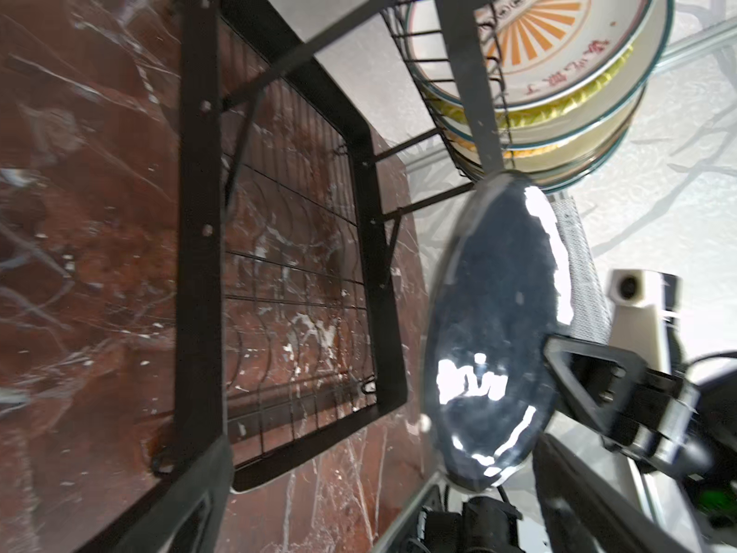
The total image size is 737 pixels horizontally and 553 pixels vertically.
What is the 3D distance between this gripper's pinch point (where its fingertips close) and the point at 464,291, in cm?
9.7

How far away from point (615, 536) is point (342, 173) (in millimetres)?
535

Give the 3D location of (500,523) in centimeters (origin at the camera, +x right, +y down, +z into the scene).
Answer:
(18.8, 32.9, 43.3)

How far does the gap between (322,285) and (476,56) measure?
1.030 ft

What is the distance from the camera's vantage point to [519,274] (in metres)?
0.20

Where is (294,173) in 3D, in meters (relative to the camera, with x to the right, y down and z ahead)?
(-0.098, -0.128, 0.419)

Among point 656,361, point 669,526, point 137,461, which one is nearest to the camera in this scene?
point 137,461

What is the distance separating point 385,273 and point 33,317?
13.81 inches

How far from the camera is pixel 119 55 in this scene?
0.25 metres

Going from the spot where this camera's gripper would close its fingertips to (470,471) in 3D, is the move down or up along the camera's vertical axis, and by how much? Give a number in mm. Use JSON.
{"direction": "down", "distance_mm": 62}

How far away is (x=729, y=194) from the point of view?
59.8 cm

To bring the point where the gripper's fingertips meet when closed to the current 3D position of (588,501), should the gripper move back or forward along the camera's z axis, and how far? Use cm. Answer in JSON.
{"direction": "back", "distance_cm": 2.8}

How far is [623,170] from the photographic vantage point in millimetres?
690

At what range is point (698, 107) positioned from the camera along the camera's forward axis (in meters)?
0.64

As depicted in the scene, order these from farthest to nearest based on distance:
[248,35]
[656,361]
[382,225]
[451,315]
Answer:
[382,225] → [248,35] → [656,361] → [451,315]

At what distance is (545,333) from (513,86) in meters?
0.18

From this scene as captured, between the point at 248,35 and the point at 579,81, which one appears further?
the point at 248,35

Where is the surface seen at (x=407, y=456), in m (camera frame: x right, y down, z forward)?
(0.069, 0.290, 0.532)

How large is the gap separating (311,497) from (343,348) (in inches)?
6.42

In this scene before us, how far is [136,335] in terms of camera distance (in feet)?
0.73

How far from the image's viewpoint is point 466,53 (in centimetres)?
15.7

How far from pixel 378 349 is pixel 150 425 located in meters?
0.28

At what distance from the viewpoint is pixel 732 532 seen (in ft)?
0.83

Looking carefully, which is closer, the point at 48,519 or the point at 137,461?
the point at 48,519

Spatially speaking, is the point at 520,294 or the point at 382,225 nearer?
the point at 520,294

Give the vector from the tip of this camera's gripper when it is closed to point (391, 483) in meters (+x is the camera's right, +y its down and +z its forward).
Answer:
(0.031, 0.243, 0.374)

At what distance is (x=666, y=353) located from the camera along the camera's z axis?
0.25 metres
